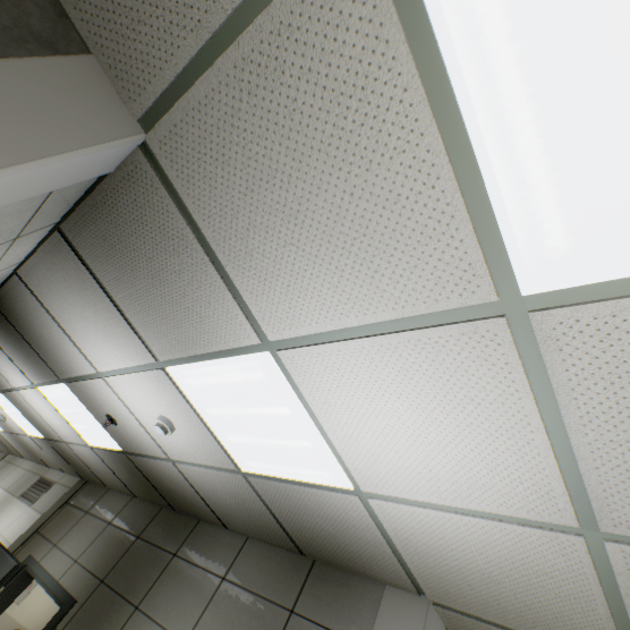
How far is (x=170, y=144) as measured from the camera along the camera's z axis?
127 centimetres

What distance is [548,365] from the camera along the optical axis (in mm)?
1095

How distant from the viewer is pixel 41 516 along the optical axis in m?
5.61

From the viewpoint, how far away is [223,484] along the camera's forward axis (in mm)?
2923

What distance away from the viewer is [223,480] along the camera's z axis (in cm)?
288

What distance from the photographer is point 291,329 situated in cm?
152

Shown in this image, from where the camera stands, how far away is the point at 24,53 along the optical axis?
1.07 meters

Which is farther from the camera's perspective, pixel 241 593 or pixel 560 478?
pixel 241 593

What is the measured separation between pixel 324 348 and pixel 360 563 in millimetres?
1877

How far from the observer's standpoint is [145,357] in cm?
232

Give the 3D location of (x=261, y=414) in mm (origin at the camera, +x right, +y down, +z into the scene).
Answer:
(-307, 555, 2024)

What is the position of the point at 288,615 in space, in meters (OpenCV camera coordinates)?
(-0.20, 2.17, 2.62)

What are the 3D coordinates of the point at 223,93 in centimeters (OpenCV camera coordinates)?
(-28, -67, 108)

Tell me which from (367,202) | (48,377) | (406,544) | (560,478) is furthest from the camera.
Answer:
(48,377)

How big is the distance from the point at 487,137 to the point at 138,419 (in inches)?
127

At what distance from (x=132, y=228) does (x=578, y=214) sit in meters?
1.66

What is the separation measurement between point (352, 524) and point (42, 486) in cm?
724

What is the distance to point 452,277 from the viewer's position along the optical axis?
1077 millimetres

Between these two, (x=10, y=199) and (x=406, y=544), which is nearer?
(x=10, y=199)

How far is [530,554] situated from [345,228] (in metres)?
1.61

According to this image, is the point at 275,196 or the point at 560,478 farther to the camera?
the point at 560,478

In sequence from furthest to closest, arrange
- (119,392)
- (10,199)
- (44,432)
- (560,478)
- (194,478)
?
(44,432), (194,478), (119,392), (560,478), (10,199)

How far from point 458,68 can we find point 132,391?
112 inches
